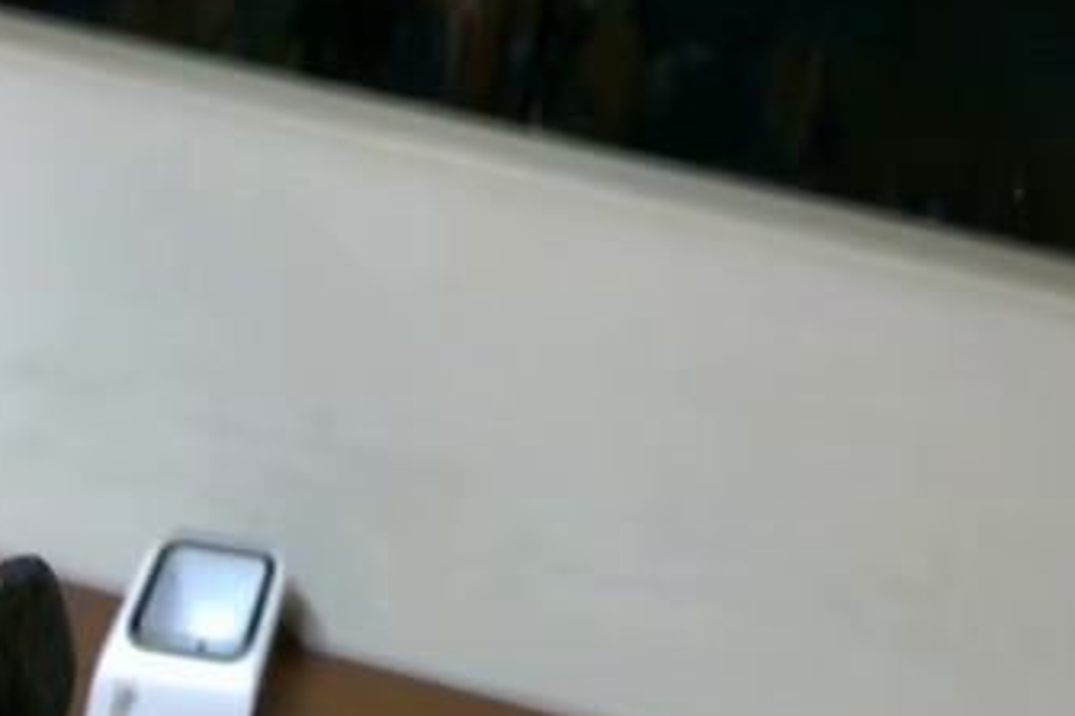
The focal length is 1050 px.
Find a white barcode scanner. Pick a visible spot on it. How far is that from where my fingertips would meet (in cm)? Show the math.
Where the fingertips would meet: pixel (582, 632), depth ≈ 9.5 cm
White barcode scanner: pixel (197, 621), depth ≈ 61.0 cm
Forward = object depth − fingertip depth = 61.0 − 9.5 = 51.5 cm
Right of the fingertips ≈ -22.7 cm
Down from the fingertips ≈ 18.4 cm
Straight-line distance = √(forward² + right² + down²) = √(51.5² + (-22.7)² + 18.4²) = 59.2 cm
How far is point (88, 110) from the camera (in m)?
0.69
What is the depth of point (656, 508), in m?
0.68
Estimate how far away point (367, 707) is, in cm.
67.8
